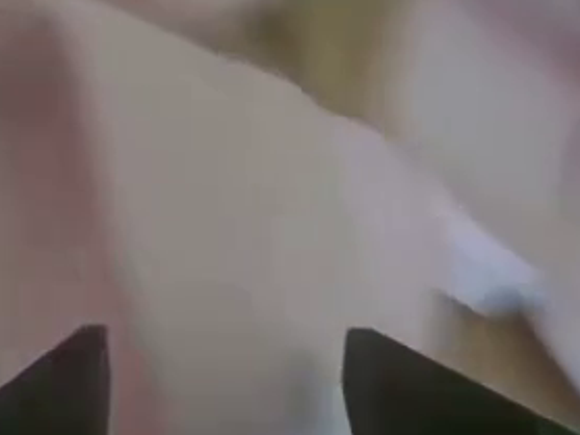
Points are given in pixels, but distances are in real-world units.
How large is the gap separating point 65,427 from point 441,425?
4.2 cm

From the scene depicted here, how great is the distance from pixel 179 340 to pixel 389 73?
0.178 m

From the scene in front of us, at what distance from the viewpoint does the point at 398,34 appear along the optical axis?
0.284 m

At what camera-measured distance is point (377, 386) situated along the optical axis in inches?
3.63

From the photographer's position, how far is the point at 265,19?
24.3 cm

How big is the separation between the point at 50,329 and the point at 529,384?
0.177 meters

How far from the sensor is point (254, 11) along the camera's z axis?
242 mm

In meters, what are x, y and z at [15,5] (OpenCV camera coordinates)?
(-0.058, -0.046, 0.139)

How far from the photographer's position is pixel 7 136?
0.139m

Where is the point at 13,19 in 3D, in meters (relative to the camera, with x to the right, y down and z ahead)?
(-0.059, -0.043, 0.139)

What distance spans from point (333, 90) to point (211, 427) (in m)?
0.160

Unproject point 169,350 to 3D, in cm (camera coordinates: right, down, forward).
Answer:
(-2.1, 2.3, 11.4)

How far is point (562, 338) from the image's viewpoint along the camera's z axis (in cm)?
25.3

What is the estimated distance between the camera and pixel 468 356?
233mm

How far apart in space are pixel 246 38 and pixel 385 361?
16.2cm

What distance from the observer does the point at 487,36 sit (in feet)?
1.023

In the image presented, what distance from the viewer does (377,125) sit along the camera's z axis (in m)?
0.251
